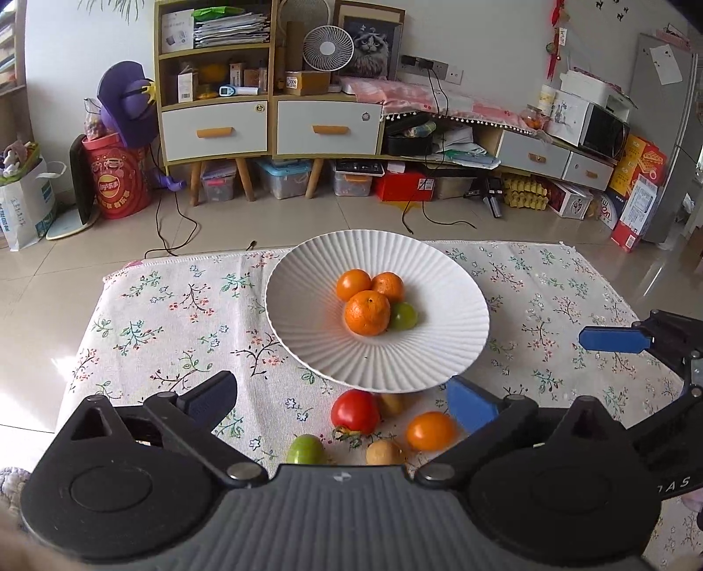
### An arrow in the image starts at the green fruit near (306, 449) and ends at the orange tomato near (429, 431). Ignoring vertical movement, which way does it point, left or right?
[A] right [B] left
[A] right

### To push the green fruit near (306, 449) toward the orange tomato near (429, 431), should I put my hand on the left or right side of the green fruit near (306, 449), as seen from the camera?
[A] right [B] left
[B] left

